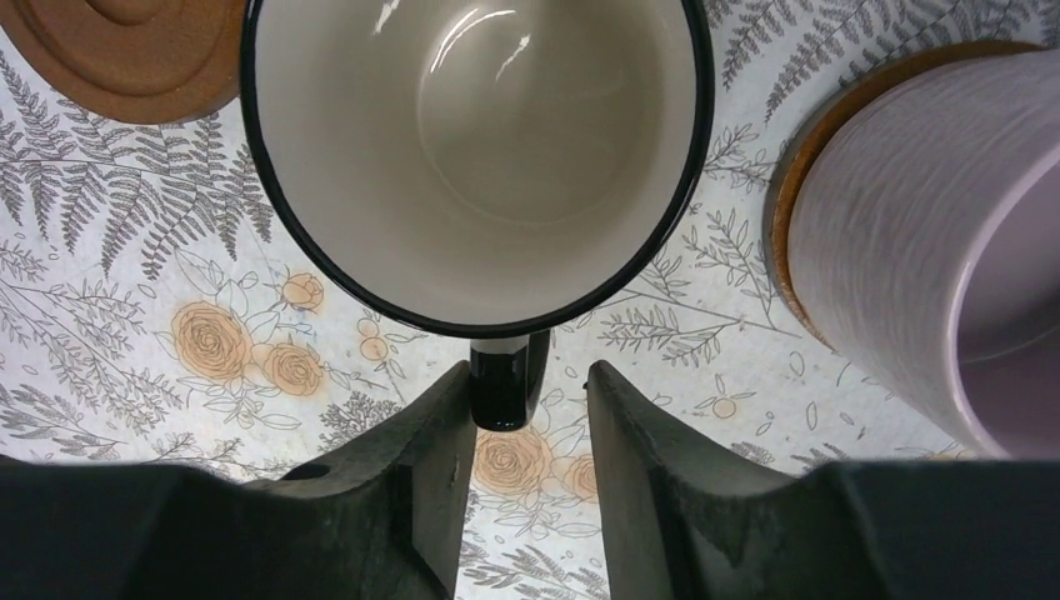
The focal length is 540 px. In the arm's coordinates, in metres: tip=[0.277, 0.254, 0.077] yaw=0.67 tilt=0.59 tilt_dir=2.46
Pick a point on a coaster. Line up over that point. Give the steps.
Coaster: pixel (138, 56)
Going straight down, the gripper lands at: (532, 372)
Error right in the image ≈ -0.157 m
Error up in the image ≈ 0.093 m
Image right, in the arm's axes = (cos(yaw), sin(yaw)) = (cos(0.67), sin(0.67)) = (0.784, 0.621)
Image up, in the arm's axes = (-sin(yaw), cos(yaw)) = (-0.621, 0.784)
Move = error right * image right + error up * image up = -0.157 * (0.784, 0.621) + 0.093 * (-0.621, 0.784) = (-0.181, -0.025) m
Goal = tip + move = (0.277, 0.254) + (-0.181, -0.025) = (0.096, 0.229) m
Distance to move = sqrt((-0.181)^2 + (-0.025)^2) = 0.183 m
Lined up before the move (within 0.02 m)? 0.183 >= 0.02, so no
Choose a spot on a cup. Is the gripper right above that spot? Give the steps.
Cup: pixel (480, 130)
Going straight down, the gripper lands at: (532, 372)
Error right in the image ≈ -0.021 m
Error up in the image ≈ 0.064 m
Image right, in the arm's axes = (cos(yaw), sin(yaw)) = (cos(0.67), sin(0.67)) = (0.784, 0.621)
Image up, in the arm's axes = (-sin(yaw), cos(yaw)) = (-0.621, 0.784)
Move = error right * image right + error up * image up = -0.021 * (0.784, 0.621) + 0.064 * (-0.621, 0.784) = (-0.056, 0.037) m
Goal = tip + move = (0.277, 0.254) + (-0.056, 0.037) = (0.221, 0.291) m
Distance to move = sqrt((-0.056)^2 + 0.037^2) = 0.067 m
Lined up (within 0.02 m)? 0.067 >= 0.02, so no
